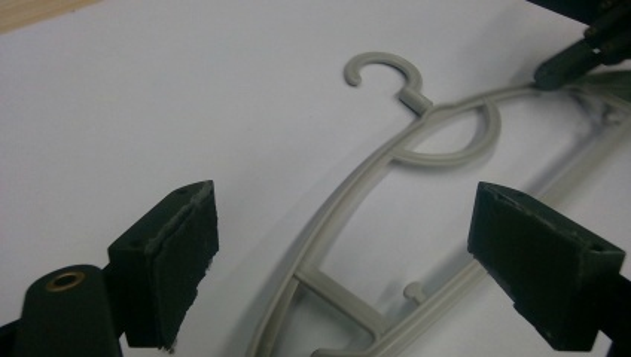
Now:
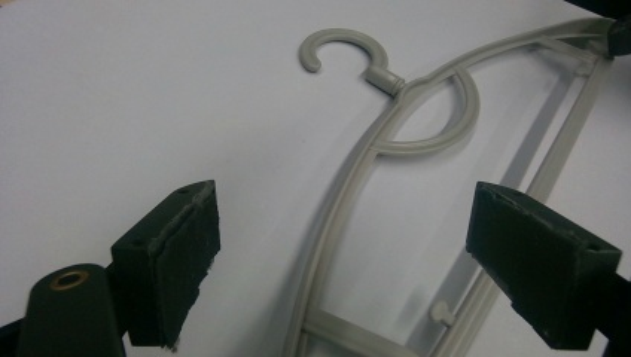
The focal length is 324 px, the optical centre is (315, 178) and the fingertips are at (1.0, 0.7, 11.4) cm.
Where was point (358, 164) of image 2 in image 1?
[370, 165]
